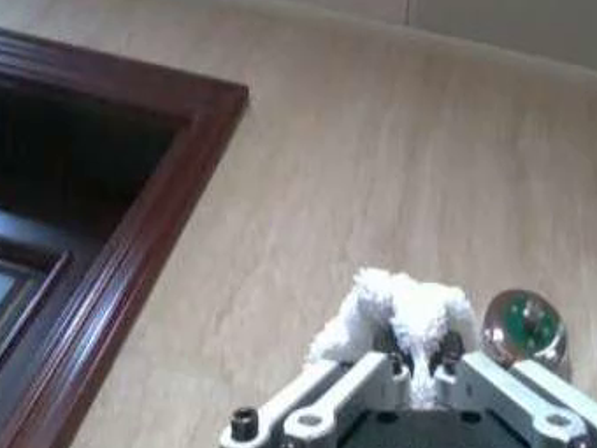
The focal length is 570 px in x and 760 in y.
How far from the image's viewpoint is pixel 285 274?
66.4 centimetres

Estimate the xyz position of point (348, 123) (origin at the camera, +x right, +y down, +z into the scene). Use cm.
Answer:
(7.5, -11.0, 83.1)

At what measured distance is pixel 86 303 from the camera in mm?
627

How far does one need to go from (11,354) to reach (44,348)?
0.15 metres

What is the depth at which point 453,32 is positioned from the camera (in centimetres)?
92.9

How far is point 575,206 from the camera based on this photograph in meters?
0.73

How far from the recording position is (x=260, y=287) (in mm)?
656

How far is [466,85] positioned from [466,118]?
0.07 meters

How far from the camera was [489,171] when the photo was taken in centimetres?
76.9

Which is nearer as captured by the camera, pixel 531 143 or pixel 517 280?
pixel 517 280

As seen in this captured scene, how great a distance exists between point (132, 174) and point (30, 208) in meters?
0.15

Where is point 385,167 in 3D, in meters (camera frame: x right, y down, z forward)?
(0.120, -0.058, 0.775)

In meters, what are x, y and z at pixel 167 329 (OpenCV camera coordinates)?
(-0.131, 0.080, 0.624)

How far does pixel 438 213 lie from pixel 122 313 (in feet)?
1.24

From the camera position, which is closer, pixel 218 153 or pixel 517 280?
pixel 517 280

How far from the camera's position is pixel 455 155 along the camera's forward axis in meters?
0.79

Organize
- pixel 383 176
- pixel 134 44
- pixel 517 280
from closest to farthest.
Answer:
pixel 517 280 < pixel 383 176 < pixel 134 44

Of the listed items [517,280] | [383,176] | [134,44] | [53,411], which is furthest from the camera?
[134,44]

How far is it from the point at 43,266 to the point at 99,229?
0.252 ft

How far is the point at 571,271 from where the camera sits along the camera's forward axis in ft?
2.17

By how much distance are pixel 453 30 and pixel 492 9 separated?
0.07 metres

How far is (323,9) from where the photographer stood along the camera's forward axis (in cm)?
98.2

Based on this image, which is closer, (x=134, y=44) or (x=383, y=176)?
(x=383, y=176)
